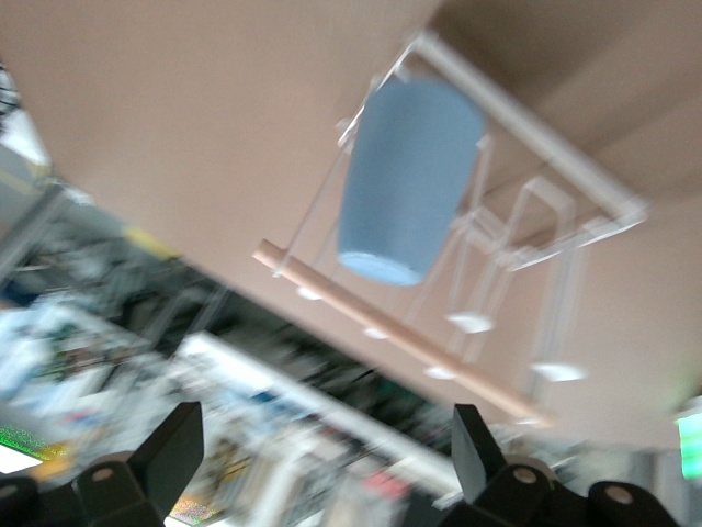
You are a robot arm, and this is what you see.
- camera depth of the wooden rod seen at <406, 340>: 0.29 metres
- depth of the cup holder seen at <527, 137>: 0.32 metres
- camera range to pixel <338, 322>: 0.86 metres
